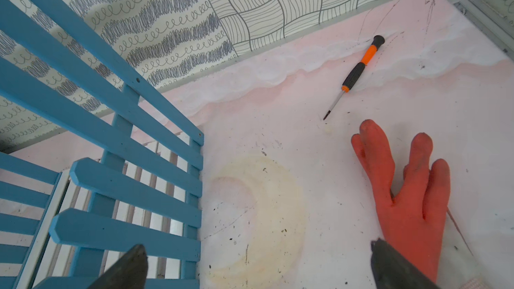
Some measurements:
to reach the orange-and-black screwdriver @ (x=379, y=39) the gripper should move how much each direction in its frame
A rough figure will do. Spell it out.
Right seventeen centimetres / up four centimetres / forward twenty-eight centimetres.

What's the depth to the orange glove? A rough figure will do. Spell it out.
Twenty centimetres.

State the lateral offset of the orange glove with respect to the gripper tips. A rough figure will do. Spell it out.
Right fourteen centimetres.

